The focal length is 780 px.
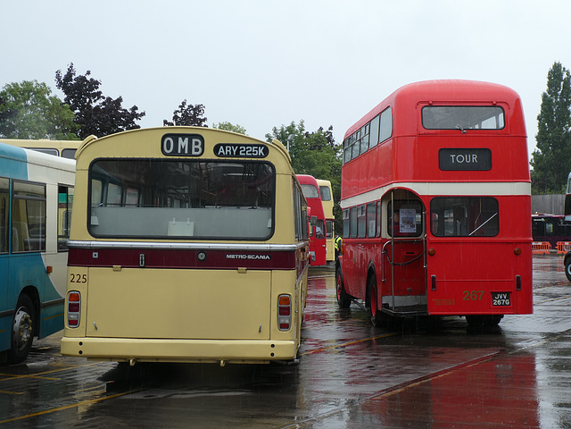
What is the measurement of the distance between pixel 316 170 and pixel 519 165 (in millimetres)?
41497

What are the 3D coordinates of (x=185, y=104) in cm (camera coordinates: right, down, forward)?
(-906, -994, 7025)

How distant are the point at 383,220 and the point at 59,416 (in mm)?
8579

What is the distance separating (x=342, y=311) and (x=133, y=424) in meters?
12.0

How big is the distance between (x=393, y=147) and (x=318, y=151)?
4799 centimetres

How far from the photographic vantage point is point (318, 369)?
417 inches

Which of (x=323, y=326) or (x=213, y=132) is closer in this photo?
(x=213, y=132)

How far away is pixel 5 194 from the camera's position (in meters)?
10.2

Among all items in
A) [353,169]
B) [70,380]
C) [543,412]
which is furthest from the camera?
[353,169]

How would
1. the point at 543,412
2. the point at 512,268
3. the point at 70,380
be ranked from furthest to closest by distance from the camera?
the point at 512,268, the point at 70,380, the point at 543,412

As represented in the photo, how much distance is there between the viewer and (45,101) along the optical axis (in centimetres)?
4741

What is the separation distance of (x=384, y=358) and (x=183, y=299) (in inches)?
161

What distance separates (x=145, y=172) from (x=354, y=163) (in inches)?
395

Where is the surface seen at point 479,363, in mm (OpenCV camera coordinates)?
(2764, 2116, 11086)

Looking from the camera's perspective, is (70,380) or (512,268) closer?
(70,380)

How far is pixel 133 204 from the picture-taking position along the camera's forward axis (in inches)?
345

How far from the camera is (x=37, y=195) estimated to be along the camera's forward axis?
11.2 meters

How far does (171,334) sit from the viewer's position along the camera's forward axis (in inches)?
338

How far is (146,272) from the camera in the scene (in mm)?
8648

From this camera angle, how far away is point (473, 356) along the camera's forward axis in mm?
11805

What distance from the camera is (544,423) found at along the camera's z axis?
7.34 m

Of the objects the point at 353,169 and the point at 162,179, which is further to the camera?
the point at 353,169

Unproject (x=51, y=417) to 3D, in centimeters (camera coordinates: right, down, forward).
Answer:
(-228, 197, 756)
